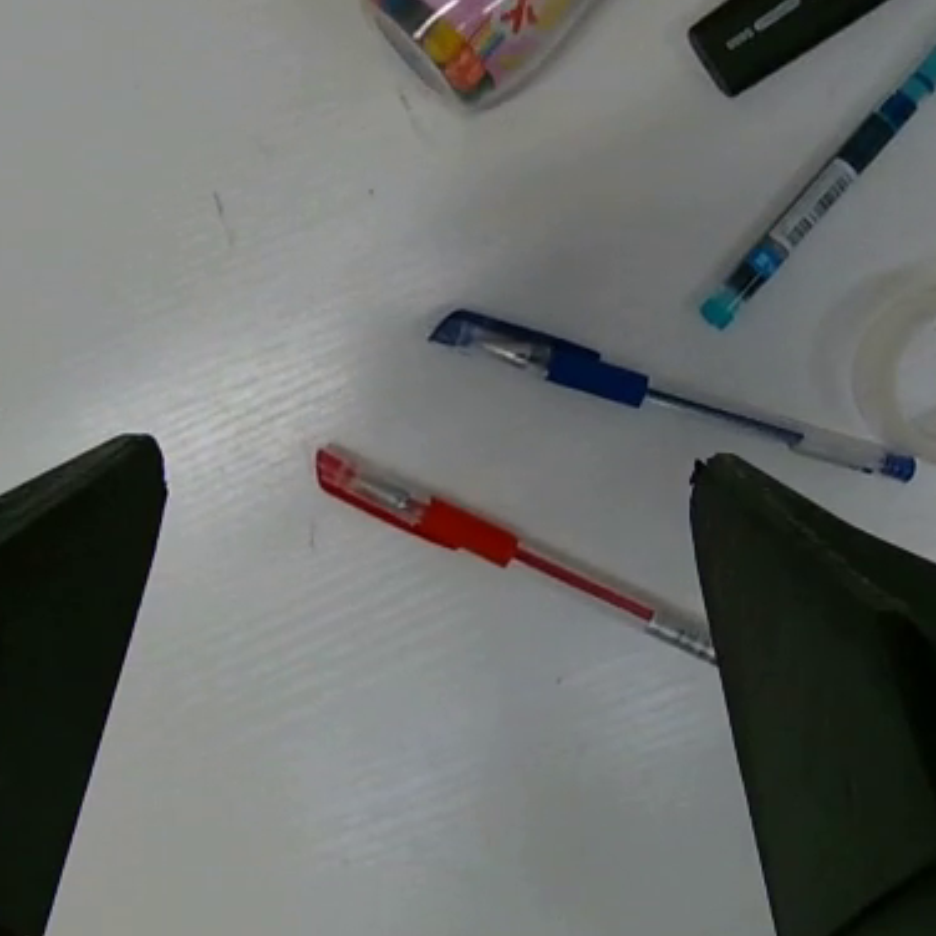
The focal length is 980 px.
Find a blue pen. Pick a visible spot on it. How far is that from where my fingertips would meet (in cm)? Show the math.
Where the fingertips would meet: at (420, 467), depth: about 14.9 cm
Blue pen: at (551, 359), depth: about 28.8 cm
Ahead = object depth - fingertip depth = 28.8 - 14.9 = 13.9 cm
Right of the fingertips: about 3.3 cm
Down from the fingertips: about -1.6 cm
Straight-line distance = sqrt(ahead^2 + right^2 + down^2) = sqrt(13.9^2 + 3.3^2 + (-1.6)^2) = 14.4 cm
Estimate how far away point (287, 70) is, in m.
0.291
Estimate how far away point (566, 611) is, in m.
0.300
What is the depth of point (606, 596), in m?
0.297
